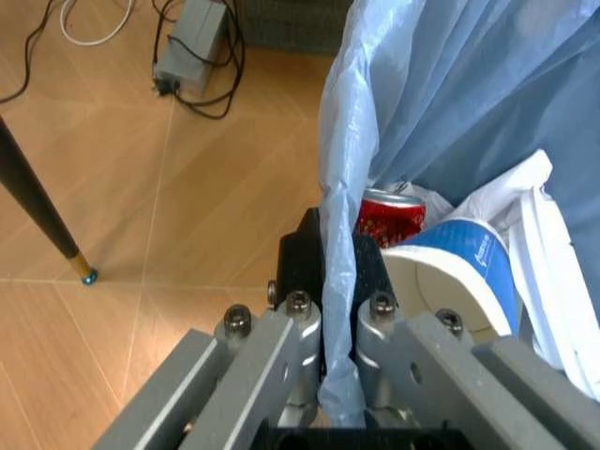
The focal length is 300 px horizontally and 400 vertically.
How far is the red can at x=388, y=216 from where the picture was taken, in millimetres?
approximately 198 mm
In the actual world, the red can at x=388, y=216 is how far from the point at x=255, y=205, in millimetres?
approximately 631 mm
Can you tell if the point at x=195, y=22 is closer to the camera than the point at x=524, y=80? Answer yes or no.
no
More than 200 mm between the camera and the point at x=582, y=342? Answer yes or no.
no
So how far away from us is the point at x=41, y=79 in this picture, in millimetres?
approximately 865 mm
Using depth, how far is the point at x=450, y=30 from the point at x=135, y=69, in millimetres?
approximately 986 mm
